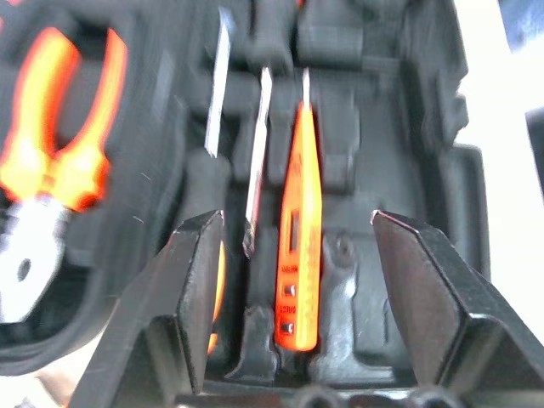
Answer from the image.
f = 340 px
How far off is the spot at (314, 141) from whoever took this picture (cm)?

15 centimetres.

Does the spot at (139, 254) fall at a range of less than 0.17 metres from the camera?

Yes.

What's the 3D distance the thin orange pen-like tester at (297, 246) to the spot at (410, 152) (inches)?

3 inches.

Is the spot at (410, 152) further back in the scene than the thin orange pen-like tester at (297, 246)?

Yes.

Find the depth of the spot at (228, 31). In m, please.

0.17 metres.

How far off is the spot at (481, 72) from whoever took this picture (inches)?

7 inches.

